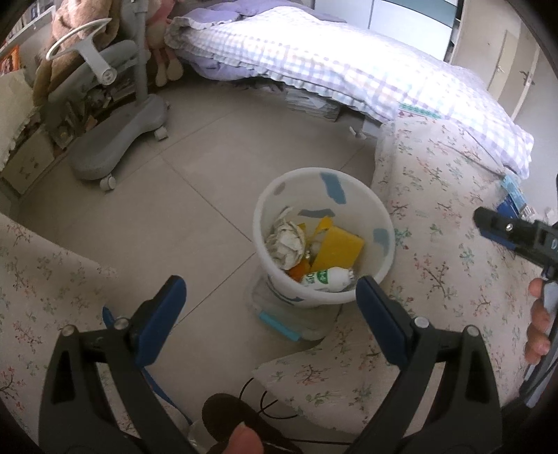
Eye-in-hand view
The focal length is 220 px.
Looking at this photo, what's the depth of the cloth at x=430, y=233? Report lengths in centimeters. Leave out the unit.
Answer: 23.5
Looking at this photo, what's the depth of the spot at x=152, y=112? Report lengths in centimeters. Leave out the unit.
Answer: 78.0
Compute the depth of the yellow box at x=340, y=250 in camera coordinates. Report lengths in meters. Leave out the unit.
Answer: 0.312
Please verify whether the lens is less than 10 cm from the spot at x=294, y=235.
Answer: No
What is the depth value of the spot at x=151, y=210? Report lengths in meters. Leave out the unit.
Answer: 0.617
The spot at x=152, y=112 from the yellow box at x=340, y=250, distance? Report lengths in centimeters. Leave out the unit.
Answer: 95.6
